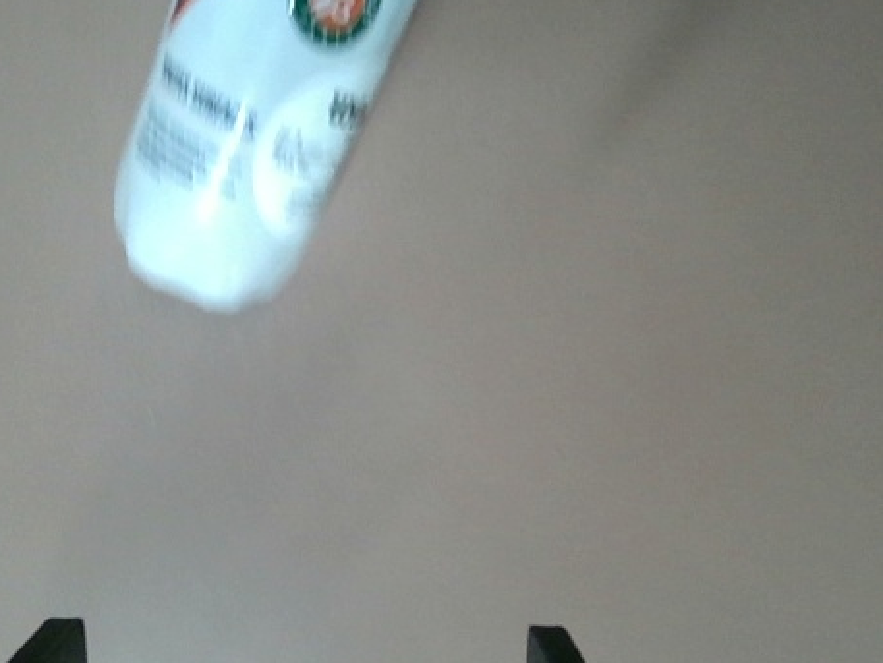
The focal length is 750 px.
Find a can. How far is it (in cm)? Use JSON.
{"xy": [292, 8], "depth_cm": 21.5}
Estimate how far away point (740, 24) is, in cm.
27.3
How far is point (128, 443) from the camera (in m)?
0.398
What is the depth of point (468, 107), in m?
0.296
